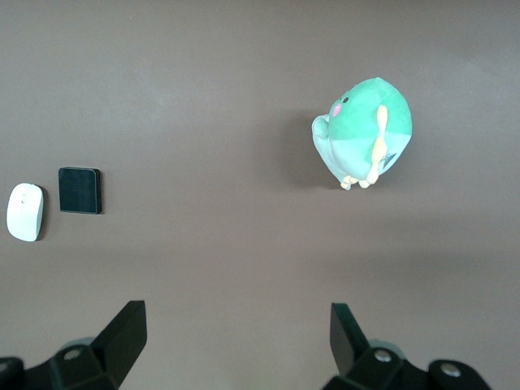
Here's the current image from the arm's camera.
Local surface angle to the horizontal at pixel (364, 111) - 32 degrees
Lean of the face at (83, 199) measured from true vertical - 89 degrees
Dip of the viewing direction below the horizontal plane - 80 degrees
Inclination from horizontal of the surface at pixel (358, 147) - 42 degrees
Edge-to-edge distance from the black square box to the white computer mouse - 3.4 centimetres
